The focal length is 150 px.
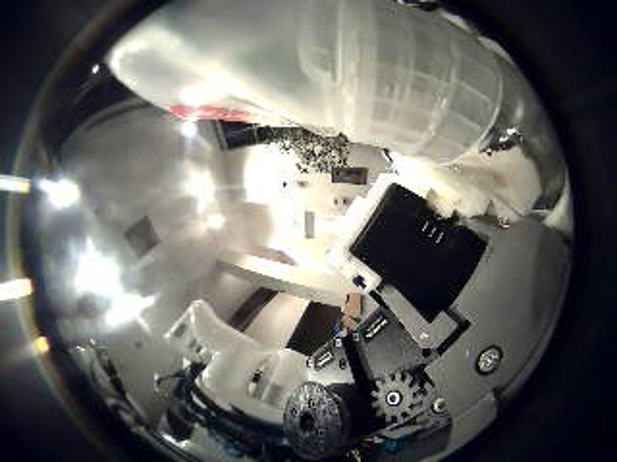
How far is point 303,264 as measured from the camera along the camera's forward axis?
12.472 feet

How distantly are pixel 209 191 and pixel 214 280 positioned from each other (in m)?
1.982

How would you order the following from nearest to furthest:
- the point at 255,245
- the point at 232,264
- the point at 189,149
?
the point at 189,149
the point at 232,264
the point at 255,245

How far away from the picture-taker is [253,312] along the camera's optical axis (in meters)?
3.620

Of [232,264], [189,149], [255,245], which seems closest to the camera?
[189,149]

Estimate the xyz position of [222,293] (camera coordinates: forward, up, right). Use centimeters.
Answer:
(313.3, -164.6, -207.2)

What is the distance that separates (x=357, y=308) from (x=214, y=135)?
4.250 metres

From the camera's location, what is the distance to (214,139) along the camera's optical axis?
8.219 feet

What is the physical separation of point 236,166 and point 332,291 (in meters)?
3.373

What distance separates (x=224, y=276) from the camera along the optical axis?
3208 millimetres

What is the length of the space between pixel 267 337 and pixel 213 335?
3.753 metres

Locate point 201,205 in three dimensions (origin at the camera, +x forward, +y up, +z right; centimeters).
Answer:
(252.7, 43.8, -209.4)

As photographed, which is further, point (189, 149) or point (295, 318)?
point (295, 318)

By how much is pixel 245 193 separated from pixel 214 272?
1973mm

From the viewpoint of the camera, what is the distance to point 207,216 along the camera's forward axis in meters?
2.688

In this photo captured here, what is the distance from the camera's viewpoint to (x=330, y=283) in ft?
8.454

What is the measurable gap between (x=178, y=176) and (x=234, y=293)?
122.63 inches

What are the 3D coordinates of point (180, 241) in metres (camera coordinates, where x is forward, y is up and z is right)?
(2.142, -0.266, -2.296)

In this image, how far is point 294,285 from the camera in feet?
8.723

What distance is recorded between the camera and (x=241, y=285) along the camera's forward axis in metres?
3.774

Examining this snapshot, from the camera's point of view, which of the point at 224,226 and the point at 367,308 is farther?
the point at 224,226

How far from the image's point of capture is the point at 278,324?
3.340 meters
